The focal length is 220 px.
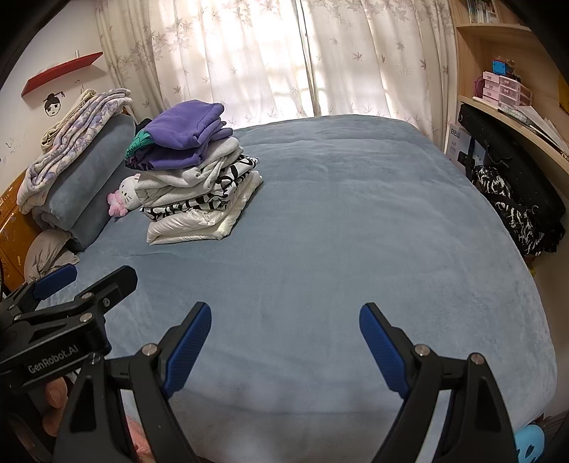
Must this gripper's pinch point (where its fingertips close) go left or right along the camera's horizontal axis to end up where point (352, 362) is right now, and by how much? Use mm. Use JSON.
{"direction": "right", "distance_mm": 102}

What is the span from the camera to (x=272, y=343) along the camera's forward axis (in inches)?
13.39

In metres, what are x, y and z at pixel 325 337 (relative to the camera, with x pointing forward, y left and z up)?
(0.332, -0.066, -0.151)

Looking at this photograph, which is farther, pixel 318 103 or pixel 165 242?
pixel 318 103

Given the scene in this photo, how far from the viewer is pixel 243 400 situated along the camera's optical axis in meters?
0.272

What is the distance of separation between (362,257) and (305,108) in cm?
116.2

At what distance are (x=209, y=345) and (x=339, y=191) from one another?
0.509 m

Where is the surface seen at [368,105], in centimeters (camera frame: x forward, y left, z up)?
(105.6, -50.3, 84.7)

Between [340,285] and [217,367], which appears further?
[340,285]

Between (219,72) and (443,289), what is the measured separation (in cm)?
154.4

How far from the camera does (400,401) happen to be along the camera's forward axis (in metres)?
0.223

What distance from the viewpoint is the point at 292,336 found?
1.130 ft

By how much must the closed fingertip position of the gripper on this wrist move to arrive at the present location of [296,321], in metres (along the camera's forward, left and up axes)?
(0.233, -0.017, -0.095)

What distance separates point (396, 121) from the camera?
3.207 feet

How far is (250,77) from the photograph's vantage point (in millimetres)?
1042

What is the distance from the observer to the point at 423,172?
604 millimetres

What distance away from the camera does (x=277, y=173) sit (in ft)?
2.361

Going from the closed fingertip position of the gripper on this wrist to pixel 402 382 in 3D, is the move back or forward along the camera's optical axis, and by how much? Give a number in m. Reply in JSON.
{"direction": "back", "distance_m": 0.064}

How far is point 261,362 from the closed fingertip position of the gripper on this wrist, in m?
0.247

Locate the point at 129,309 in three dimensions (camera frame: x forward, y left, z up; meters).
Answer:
(0.416, 0.382, -0.157)

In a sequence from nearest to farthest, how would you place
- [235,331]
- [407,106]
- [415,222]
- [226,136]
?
[235,331] < [415,222] < [226,136] < [407,106]

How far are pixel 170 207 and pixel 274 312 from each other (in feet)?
1.305

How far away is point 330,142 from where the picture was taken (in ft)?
2.743

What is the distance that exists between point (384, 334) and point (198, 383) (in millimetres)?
346

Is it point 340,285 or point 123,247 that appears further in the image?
point 123,247

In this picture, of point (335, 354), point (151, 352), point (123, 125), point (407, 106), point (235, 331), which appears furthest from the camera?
point (407, 106)

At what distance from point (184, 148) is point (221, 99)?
1040 millimetres
